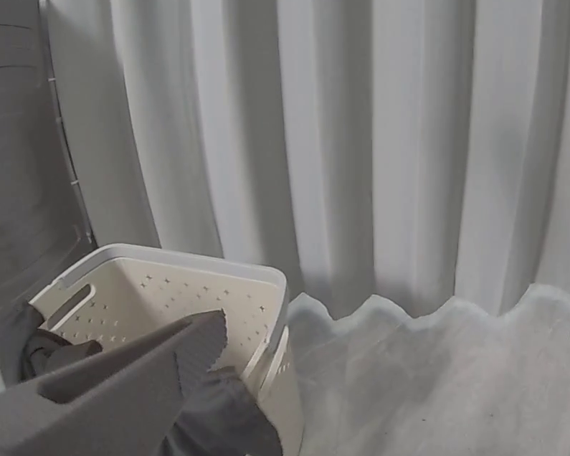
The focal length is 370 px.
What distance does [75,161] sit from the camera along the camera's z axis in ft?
2.92

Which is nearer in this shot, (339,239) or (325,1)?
(325,1)

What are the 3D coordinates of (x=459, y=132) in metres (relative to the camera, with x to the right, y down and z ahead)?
(0.341, -0.181, 0.663)

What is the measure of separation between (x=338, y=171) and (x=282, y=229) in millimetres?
221

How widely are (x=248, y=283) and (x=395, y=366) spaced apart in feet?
1.34

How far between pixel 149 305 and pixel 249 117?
40.7cm

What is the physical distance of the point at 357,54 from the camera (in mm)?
640

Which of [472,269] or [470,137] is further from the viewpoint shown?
[472,269]

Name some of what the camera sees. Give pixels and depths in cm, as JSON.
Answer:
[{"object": "basket", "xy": [175, 282], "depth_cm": 67.9}]

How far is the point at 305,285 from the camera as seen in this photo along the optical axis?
0.99m

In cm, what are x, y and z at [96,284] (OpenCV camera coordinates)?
(-33.5, 10.9, 67.4)

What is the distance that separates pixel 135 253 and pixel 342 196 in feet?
1.33

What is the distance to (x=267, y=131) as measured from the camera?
0.76 meters

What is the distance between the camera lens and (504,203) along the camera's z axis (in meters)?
0.68

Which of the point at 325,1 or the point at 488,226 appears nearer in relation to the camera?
the point at 325,1

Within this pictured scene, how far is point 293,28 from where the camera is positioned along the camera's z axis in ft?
2.10

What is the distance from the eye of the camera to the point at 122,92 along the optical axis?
0.86 m

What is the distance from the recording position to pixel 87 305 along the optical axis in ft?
2.15
